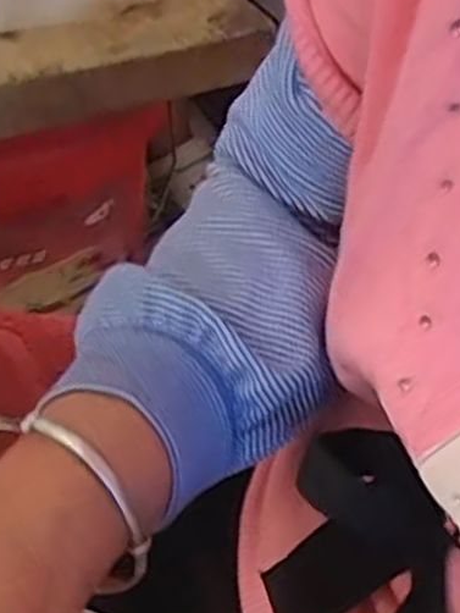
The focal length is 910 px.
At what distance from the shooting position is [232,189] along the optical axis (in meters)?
0.34

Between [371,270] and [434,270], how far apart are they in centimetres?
2.5

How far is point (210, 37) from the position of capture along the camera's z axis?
644 millimetres

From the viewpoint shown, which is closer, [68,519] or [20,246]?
[68,519]

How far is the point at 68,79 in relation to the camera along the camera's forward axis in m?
0.59

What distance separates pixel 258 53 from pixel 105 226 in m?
0.18

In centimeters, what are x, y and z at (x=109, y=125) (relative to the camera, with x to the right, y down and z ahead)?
(-8.8, -13.0, 67.1)

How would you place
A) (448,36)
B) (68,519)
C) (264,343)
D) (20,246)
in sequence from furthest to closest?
1. (20,246)
2. (264,343)
3. (68,519)
4. (448,36)

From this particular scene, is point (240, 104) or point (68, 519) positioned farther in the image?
point (240, 104)

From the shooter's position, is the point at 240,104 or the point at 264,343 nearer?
the point at 264,343

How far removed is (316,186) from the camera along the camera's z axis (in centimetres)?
31.8

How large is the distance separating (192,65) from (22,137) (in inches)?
4.88

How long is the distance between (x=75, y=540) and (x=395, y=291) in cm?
11.0

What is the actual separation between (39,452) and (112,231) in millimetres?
487

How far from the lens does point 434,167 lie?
22.8 cm

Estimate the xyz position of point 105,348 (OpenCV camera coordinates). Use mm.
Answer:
(-41, 14, 298)

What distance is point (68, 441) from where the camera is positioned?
259mm

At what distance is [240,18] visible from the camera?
0.65 meters

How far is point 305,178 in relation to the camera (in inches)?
12.59

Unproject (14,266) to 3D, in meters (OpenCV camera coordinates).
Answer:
(-0.166, -0.030, 0.692)

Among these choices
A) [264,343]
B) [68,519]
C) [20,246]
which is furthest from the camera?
[20,246]

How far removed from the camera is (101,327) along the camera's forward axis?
0.31 m

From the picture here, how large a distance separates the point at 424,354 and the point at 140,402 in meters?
0.09
